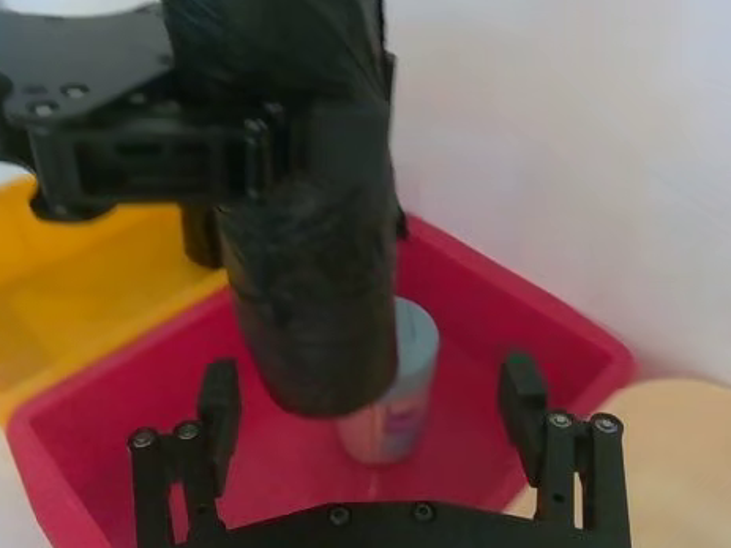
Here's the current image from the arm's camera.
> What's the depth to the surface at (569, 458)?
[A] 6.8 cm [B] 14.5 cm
[B]
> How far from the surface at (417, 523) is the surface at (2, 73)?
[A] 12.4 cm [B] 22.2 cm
[A]
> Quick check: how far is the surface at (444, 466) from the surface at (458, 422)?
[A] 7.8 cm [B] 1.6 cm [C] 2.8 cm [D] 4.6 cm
[C]
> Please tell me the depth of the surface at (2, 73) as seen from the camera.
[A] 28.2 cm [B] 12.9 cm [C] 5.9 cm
[B]
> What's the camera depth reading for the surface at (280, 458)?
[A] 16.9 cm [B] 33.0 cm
[B]
